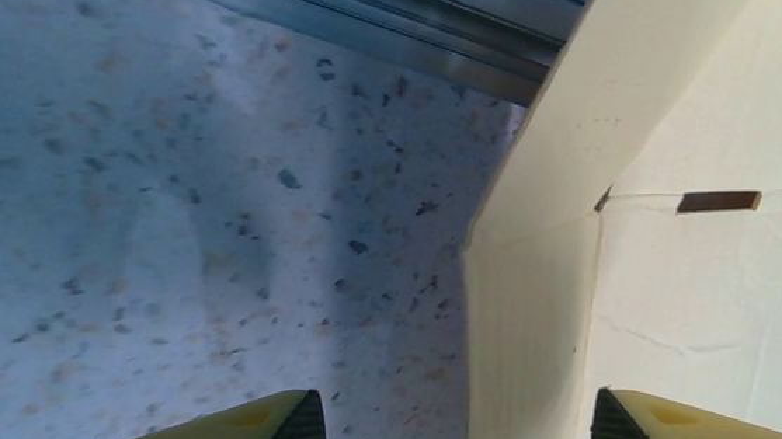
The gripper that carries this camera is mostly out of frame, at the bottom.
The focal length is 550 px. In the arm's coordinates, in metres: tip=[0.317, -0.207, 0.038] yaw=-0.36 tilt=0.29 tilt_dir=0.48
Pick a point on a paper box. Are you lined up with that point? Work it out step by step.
Paper box: at (719, 100)
Spot straight below the gripper: (433, 345)
Offset right in the picture: about 0.056 m
Offset up in the picture: about 0.051 m
Picture right, in the arm's axes = (cos(yaw), sin(yaw)) = (cos(-0.36), sin(-0.36)) = (0.936, -0.352)
Picture up, in the arm's axes = (-sin(yaw), cos(yaw)) = (0.352, 0.936)
Move = offset right * picture right + offset up * picture up = 0.056 * (0.936, -0.352) + 0.051 * (0.352, 0.936) = (0.070, 0.028) m
New position = tip + move = (0.317, -0.207) + (0.070, 0.028) = (0.387, -0.179) m
Distance to move = sqrt(0.070^2 + 0.028^2) = 0.075 m
Lined up (within 0.02 m)? 0.075 >= 0.02, so no
